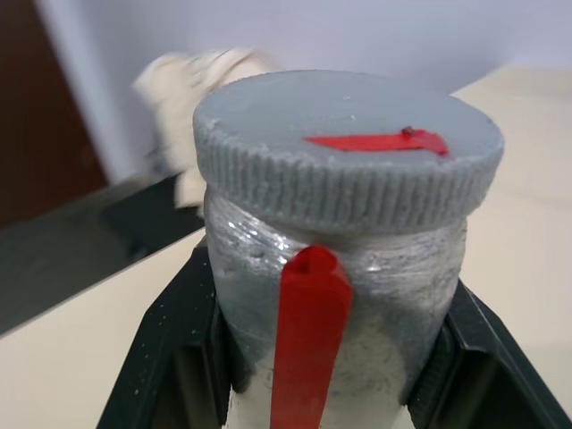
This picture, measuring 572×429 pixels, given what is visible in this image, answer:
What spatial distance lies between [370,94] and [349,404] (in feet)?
0.191

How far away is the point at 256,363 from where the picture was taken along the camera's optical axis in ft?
0.206

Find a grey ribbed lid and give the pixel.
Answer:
(348, 156)

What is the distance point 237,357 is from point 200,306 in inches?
0.49

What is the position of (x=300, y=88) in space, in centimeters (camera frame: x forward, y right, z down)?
(7.0, 0.3, -2.5)

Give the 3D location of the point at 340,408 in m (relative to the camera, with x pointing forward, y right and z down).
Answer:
(0.063, 0.010, 0.035)

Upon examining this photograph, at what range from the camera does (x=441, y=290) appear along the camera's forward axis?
0.058 m

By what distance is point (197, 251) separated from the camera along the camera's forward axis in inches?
2.97

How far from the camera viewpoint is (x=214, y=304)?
6.3 cm

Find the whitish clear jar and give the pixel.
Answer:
(344,323)

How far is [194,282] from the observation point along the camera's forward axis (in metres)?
0.067

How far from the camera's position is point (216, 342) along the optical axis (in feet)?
0.201

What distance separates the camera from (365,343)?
2.24 inches

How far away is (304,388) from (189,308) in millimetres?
24

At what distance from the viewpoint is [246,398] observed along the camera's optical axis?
0.227 ft
